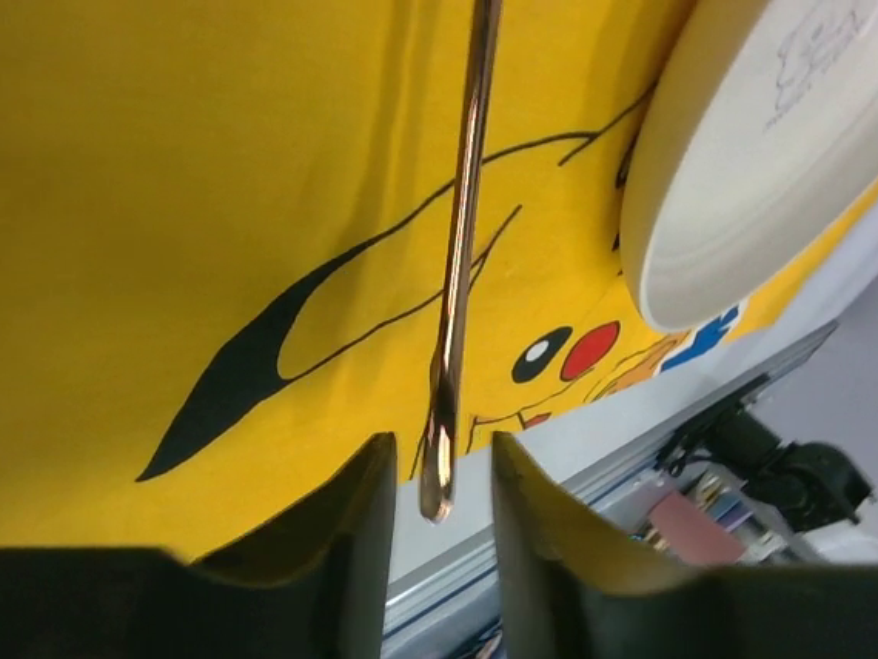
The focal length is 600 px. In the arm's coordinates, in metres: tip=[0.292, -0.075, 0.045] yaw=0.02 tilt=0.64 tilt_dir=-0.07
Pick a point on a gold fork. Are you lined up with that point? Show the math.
Gold fork: at (459, 231)
Where the gripper would land, going straight down: (371, 365)
Error right in the image: about 0.015 m
Error up in the image: about 0.053 m
Image right, in the arm's axes = (cos(yaw), sin(yaw)) = (cos(0.02), sin(0.02)) = (1.000, 0.020)
Image up, in the arm's axes = (-sin(yaw), cos(yaw)) = (-0.020, 1.000)
Move = error right * image right + error up * image up = 0.015 * (1.000, 0.020) + 0.053 * (-0.020, 1.000) = (0.014, 0.053) m
Target = tip + move = (0.292, -0.075) + (0.014, 0.053) = (0.306, -0.022) m
Distance to move = sqrt(0.014^2 + 0.053^2) = 0.055 m
Lined up (within 0.02 m)? 0.055 >= 0.02, so no
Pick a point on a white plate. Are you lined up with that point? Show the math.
White plate: at (770, 139)
Where the gripper would land, going straight down: (371, 365)
Error right in the image: about 0.171 m
Error up in the image: about 0.006 m
Image right, in the arm's axes = (cos(yaw), sin(yaw)) = (cos(0.02), sin(0.02)) = (1.000, 0.020)
Image up, in the arm's axes = (-sin(yaw), cos(yaw)) = (-0.020, 1.000)
Move = error right * image right + error up * image up = 0.171 * (1.000, 0.020) + 0.006 * (-0.020, 1.000) = (0.171, 0.009) m
Target = tip + move = (0.292, -0.075) + (0.171, 0.009) = (0.463, -0.066) m
Distance to move = sqrt(0.171^2 + 0.009^2) = 0.171 m
Lined up (within 0.02 m)? 0.171 >= 0.02, so no
